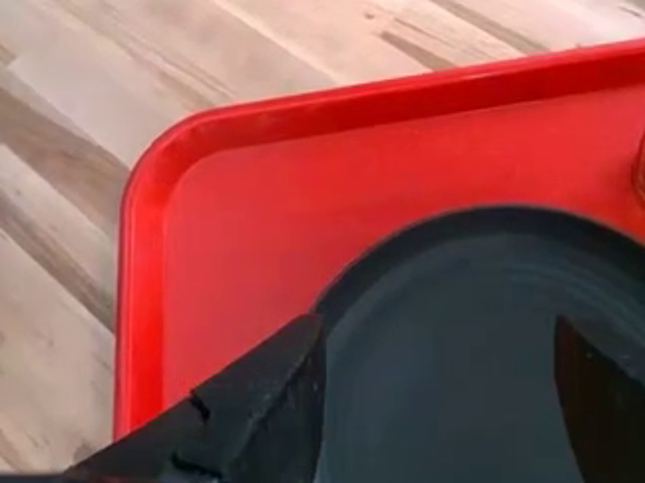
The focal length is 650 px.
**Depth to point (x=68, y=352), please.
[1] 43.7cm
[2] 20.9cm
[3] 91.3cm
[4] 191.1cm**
1

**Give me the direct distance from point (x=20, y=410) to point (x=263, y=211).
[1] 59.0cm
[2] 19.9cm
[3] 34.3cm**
2

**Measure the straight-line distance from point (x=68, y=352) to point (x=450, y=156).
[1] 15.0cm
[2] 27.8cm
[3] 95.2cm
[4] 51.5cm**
2

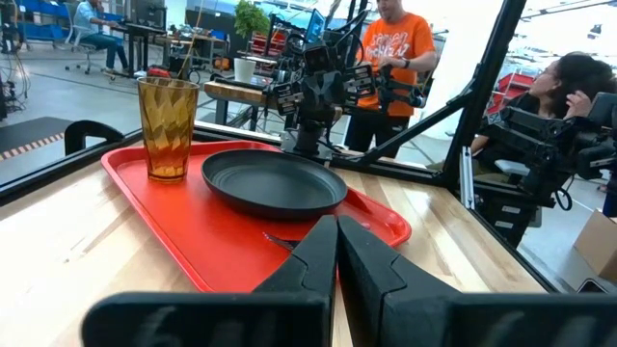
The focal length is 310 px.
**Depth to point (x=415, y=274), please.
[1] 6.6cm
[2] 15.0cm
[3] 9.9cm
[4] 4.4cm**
1

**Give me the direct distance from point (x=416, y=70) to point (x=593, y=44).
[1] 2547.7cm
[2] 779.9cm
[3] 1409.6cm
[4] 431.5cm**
4

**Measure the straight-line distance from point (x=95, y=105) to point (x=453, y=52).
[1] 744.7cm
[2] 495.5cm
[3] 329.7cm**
2

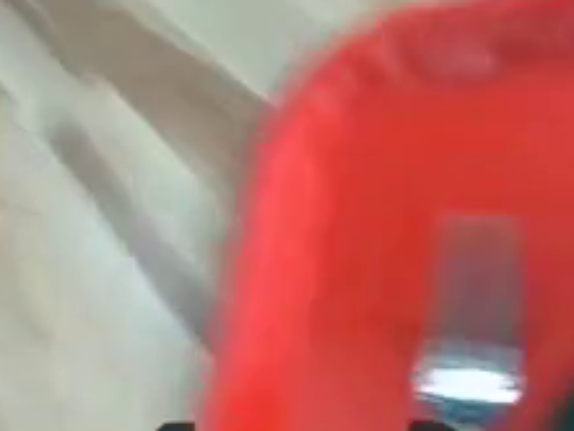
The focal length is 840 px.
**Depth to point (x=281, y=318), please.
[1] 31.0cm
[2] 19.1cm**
1

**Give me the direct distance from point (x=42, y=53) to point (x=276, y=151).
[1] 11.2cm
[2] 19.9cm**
2

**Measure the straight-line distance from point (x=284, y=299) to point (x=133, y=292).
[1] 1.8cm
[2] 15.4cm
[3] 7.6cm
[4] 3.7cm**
3

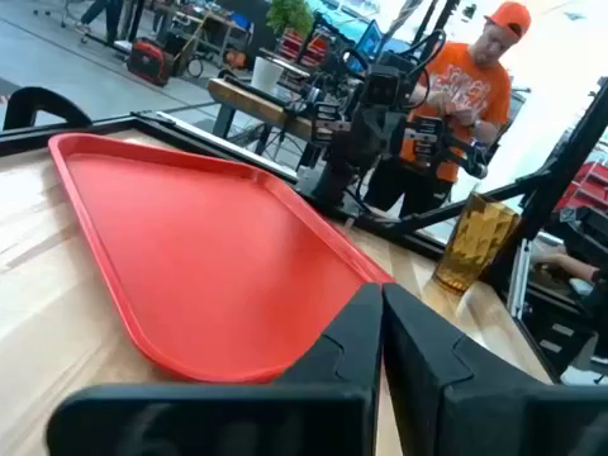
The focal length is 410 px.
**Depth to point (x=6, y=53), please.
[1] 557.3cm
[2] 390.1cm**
2

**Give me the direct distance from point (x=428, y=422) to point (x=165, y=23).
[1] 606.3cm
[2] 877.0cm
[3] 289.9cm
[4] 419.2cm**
1

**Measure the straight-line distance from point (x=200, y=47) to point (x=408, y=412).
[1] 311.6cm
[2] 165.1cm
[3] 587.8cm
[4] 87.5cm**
3

